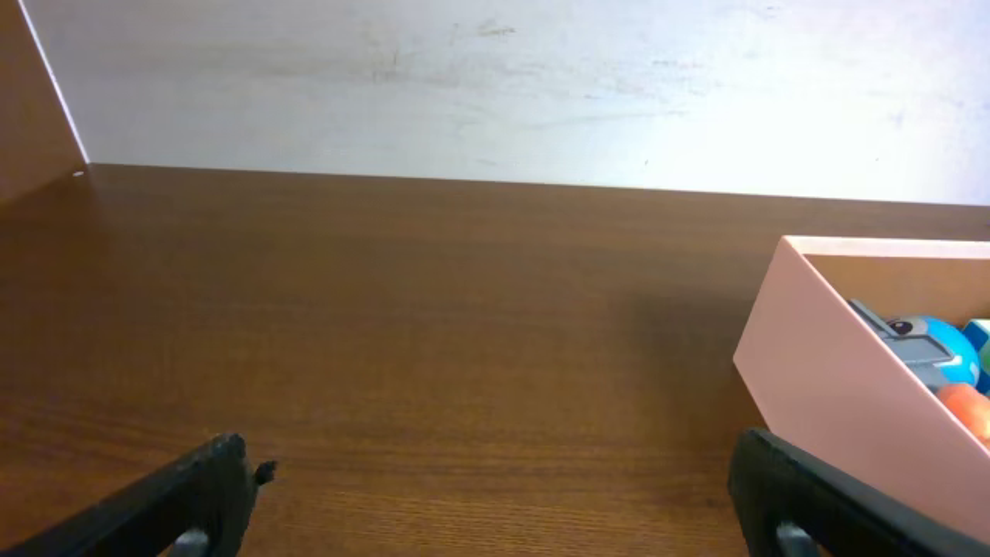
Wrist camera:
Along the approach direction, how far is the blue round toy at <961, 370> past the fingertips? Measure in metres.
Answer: Approx. 0.17 metres
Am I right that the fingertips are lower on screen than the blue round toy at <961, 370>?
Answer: Yes
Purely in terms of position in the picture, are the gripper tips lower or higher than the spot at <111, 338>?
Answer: Lower
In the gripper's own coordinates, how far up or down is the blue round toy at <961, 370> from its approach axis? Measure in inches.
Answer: Down: 4 inches
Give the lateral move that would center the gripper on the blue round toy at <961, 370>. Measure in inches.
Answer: Right: 11 inches
